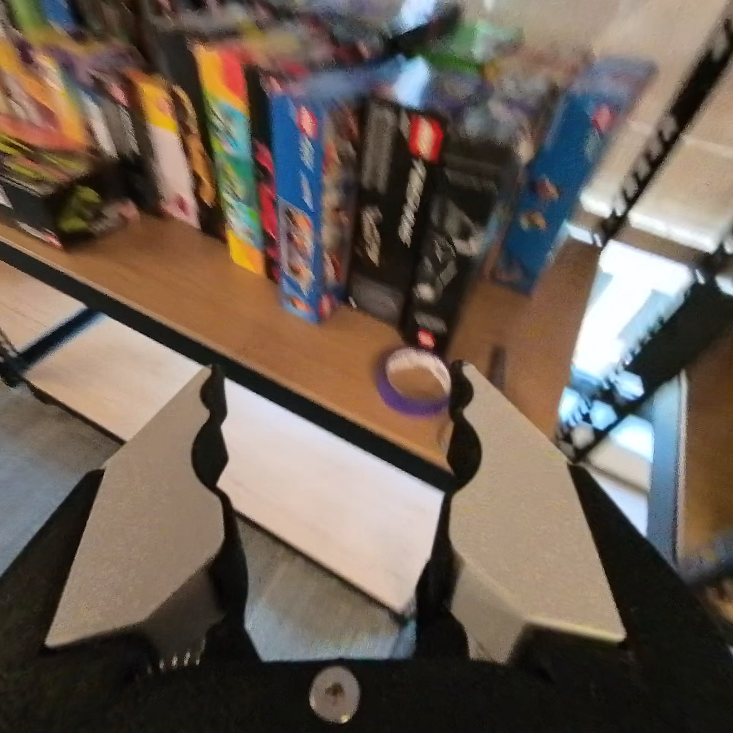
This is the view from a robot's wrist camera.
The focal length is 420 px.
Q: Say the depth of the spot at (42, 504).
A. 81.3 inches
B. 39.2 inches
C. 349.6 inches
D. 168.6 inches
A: B.
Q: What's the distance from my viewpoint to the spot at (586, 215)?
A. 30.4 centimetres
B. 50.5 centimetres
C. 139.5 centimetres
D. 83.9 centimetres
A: D.
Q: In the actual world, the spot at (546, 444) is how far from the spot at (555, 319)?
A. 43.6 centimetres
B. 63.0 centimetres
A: B.
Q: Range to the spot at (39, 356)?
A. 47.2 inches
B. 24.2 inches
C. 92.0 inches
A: A.
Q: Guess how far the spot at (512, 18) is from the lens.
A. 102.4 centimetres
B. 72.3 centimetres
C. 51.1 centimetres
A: B.
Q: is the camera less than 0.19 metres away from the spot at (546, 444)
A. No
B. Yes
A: B.
